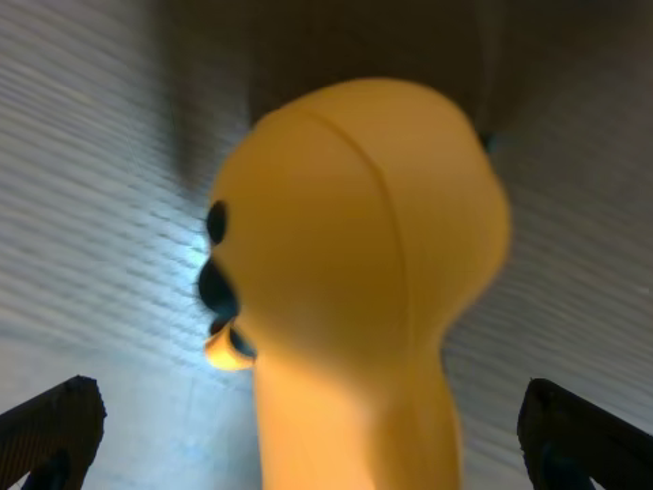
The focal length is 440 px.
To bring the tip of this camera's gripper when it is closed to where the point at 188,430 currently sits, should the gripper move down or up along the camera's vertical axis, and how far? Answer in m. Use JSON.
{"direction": "down", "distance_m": 0.041}

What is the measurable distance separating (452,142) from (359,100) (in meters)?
0.018

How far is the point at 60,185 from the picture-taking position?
13.1cm

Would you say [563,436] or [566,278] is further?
[566,278]

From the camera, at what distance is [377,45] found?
0.118 m

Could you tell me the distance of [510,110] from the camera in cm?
12.7

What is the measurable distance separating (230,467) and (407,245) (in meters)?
0.154

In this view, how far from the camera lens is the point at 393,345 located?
0.275 ft

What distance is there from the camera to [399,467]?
0.093 meters

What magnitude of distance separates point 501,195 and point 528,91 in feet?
0.170

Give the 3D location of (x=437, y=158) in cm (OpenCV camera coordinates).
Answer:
(1.9, -1.5, 7.9)

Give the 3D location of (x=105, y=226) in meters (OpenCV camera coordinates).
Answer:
(-0.070, -0.006, 0.137)

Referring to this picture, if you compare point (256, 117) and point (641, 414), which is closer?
point (256, 117)

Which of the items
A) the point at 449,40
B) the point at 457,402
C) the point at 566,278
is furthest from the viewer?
the point at 457,402

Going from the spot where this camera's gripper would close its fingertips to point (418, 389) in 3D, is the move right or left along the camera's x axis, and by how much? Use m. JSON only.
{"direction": "right", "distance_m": 0.025}

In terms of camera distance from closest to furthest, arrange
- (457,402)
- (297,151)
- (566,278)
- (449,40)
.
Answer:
(297,151) < (449,40) < (566,278) < (457,402)

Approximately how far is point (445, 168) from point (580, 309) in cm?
10.8

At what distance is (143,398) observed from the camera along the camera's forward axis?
168 millimetres

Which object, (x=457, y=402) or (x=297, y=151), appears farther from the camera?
(x=457, y=402)

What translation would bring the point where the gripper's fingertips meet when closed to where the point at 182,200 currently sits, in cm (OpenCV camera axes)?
(-3.9, -4.8, 4.0)

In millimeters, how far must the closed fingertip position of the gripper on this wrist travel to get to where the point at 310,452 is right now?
13

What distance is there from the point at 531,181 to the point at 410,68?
51 mm

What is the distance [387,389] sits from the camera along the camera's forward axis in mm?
88

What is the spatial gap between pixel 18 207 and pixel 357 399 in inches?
4.72

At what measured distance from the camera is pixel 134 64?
11.7 centimetres

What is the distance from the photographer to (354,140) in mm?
77

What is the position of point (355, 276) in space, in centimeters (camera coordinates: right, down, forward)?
(0.5, 0.6, 7.8)
